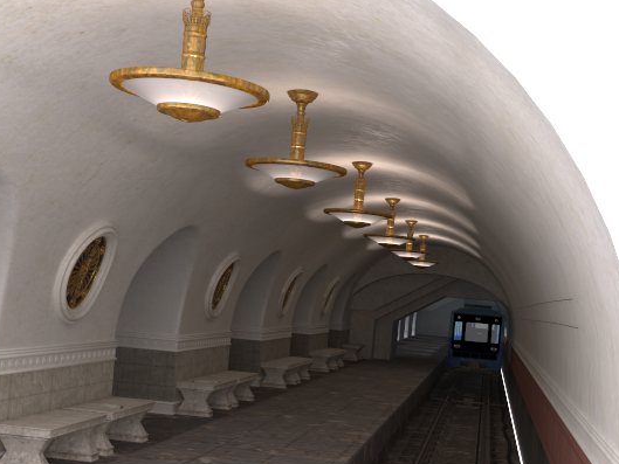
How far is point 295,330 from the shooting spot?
91.8 feet

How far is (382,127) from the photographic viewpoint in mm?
11657

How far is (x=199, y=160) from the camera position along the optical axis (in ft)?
41.0

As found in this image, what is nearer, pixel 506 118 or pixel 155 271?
pixel 506 118

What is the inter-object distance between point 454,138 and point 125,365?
328 inches

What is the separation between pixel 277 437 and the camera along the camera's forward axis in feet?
47.2

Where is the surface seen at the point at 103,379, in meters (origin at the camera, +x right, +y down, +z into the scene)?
(-2.58, 1.86, 13.14)

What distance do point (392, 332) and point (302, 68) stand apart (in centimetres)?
2809

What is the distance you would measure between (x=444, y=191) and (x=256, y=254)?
4.63 meters

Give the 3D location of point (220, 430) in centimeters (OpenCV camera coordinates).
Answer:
(-126, 282, 1465)

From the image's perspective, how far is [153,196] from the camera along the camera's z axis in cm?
1255

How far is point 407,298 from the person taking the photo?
35.7 meters

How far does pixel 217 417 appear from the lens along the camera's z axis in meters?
16.1

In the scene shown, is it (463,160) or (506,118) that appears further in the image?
(463,160)

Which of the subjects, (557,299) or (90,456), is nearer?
(557,299)

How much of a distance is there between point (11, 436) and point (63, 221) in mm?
2221

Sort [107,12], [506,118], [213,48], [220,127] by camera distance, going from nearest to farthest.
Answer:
[506,118] < [107,12] < [213,48] < [220,127]

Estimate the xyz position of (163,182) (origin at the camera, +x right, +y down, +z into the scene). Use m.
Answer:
(-1.71, -0.57, 12.39)

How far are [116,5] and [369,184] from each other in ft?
34.9

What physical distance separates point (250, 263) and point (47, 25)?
39.3ft

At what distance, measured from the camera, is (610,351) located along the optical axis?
6399mm

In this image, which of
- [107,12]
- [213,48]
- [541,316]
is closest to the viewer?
[107,12]

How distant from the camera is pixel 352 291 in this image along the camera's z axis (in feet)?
112
